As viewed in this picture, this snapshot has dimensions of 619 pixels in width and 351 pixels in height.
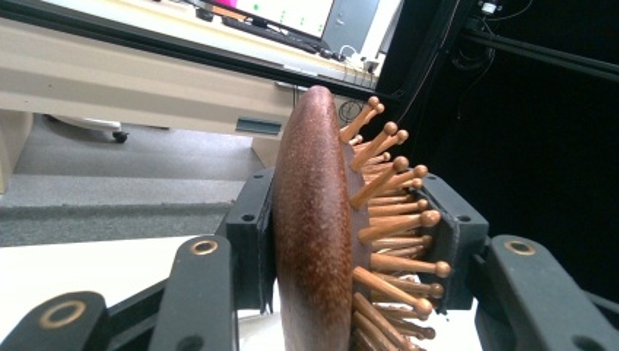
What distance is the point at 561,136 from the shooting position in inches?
39.45

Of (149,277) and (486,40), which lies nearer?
(149,277)

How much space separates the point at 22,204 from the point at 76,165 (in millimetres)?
294

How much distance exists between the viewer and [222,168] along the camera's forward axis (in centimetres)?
175.0

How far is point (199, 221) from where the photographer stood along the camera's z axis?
132.8 centimetres

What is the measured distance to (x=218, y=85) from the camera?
1.252 meters

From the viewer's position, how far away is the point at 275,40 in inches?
54.68

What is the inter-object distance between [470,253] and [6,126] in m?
1.512

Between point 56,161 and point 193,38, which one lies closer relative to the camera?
point 193,38

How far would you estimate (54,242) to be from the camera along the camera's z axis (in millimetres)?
1019

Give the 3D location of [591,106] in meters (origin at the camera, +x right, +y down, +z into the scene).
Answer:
(0.829, -0.204, 0.924)

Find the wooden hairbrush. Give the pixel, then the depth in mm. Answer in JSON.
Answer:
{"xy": [321, 220], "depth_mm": 68}

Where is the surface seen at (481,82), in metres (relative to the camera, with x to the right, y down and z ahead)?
(0.667, -0.362, 1.228)

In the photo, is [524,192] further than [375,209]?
Yes

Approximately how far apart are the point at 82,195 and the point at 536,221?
1.679 meters

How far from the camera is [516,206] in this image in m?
1.135

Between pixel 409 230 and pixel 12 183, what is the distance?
1562mm

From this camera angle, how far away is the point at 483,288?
0.237ft
